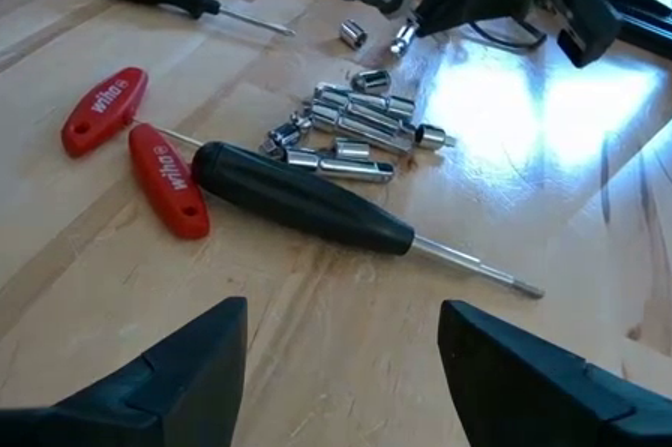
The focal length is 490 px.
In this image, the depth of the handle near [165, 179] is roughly 24 centimeters.
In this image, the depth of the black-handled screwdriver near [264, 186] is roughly 24 centimeters.
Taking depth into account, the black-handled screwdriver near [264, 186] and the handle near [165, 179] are 5 centimeters apart.
